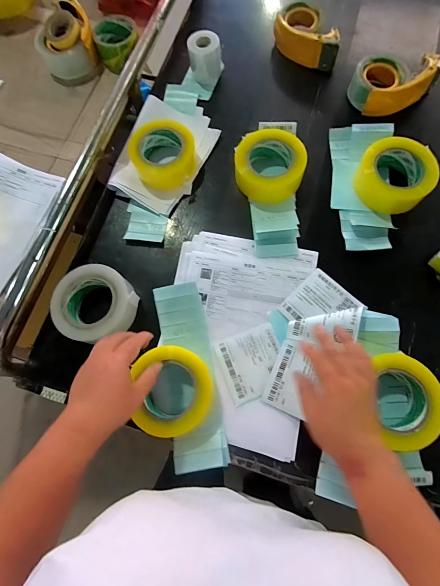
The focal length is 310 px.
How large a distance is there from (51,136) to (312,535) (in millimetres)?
724

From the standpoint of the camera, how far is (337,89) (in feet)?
2.11

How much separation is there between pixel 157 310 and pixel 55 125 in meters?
0.42

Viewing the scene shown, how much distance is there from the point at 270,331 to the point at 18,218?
0.47m

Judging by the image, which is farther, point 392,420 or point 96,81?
point 96,81

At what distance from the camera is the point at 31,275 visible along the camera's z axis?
1.559 feet

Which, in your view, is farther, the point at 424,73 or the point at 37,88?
the point at 37,88

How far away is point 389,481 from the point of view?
31.7 cm

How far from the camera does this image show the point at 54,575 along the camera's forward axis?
7.80 inches

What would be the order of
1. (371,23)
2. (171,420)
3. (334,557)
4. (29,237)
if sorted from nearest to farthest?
(334,557) → (171,420) → (29,237) → (371,23)

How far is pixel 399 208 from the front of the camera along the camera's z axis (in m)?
0.54

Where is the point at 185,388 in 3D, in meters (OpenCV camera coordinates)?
(-0.054, 0.151, 0.489)

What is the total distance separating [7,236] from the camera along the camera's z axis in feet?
1.71

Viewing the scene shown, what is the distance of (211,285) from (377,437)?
1.033ft

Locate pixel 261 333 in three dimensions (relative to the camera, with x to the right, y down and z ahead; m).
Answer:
(0.067, 0.065, 0.497)

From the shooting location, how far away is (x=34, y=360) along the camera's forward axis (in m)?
0.50

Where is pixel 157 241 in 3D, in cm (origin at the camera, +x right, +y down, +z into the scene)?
(-11.3, -9.3, 55.4)

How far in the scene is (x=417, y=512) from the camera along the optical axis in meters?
0.30

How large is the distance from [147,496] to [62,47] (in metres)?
0.78

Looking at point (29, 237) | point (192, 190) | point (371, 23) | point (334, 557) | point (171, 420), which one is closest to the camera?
point (334, 557)

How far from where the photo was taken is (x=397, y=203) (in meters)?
0.54

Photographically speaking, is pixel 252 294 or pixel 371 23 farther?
pixel 371 23

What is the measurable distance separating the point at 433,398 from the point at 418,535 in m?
0.18
